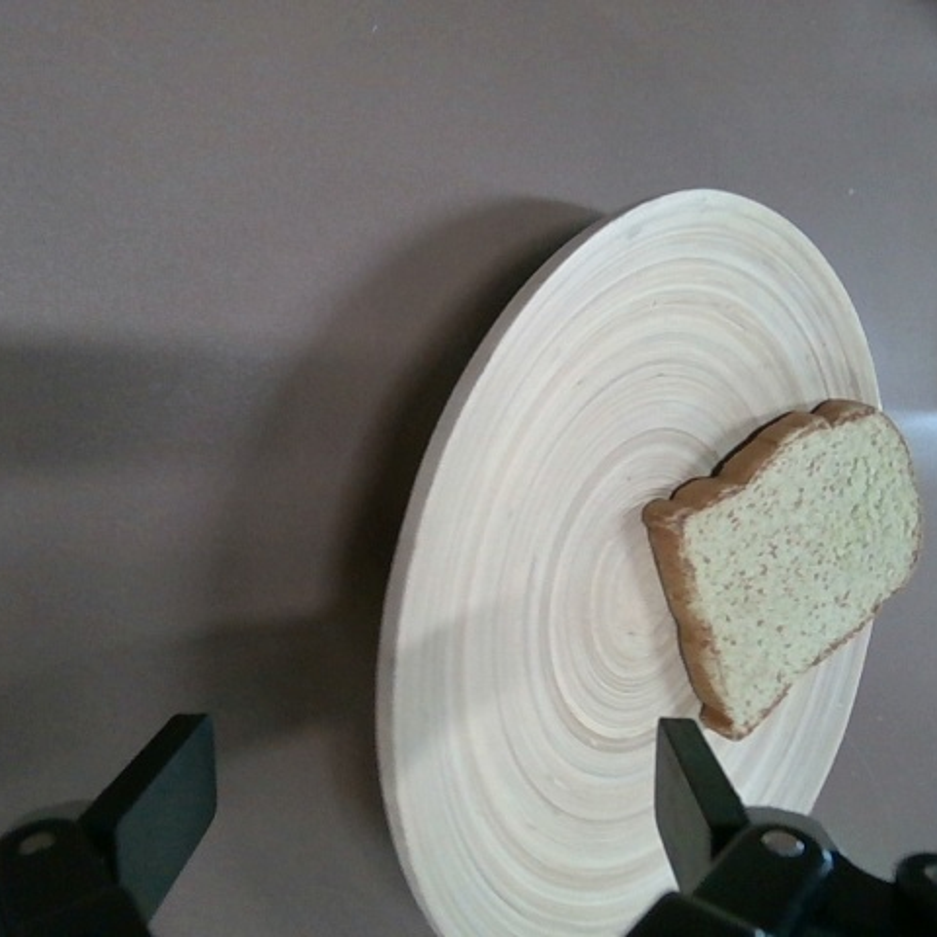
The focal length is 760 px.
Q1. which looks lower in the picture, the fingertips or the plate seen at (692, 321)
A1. In the picture, the fingertips appear lower than the plate seen at (692, 321).

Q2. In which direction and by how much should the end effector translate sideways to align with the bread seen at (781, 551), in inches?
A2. Roughly 5.6 in right.

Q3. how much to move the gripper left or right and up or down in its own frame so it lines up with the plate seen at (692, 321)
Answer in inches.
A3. It's 3.6 in right and 4.4 in up in the gripper's frame.

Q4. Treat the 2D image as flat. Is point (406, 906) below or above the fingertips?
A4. Point (406, 906) appears below the fingertips in the 2D image.

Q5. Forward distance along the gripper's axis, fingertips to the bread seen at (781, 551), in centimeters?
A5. That'd be 16.9 cm.

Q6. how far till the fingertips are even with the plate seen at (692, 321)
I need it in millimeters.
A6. 139 mm in the pointing direction.

